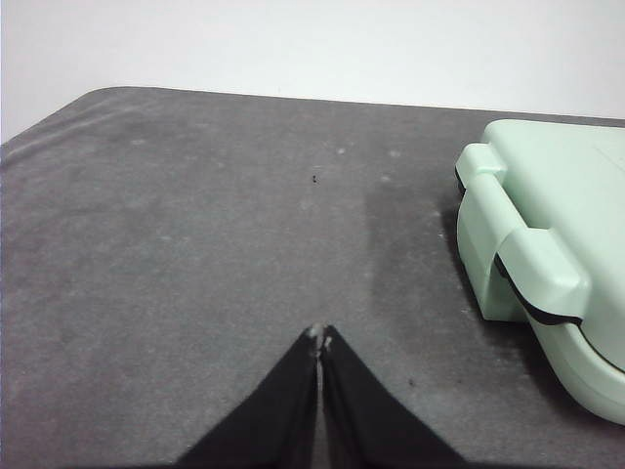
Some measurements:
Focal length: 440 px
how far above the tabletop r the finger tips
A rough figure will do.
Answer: 0.11 m
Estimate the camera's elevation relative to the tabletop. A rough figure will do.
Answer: 0.21 m
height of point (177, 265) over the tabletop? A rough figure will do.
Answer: 0.00 m
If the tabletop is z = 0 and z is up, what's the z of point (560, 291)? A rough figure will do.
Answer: 0.07 m
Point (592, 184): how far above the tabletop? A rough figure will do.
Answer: 0.09 m
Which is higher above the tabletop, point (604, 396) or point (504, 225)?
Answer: point (504, 225)
